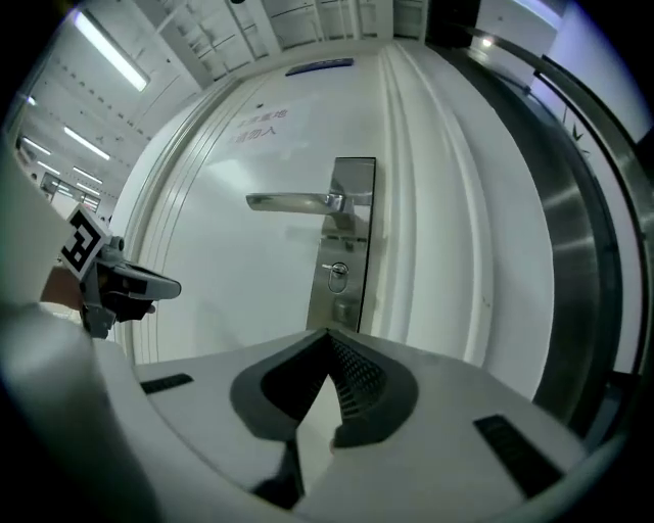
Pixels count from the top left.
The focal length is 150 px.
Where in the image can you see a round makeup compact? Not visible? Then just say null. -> null
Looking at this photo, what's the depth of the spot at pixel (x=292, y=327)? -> 0.203 metres
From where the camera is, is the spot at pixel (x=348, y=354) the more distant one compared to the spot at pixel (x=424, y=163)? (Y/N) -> N
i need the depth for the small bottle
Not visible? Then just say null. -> null
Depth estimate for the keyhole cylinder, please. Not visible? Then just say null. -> 0.200 metres
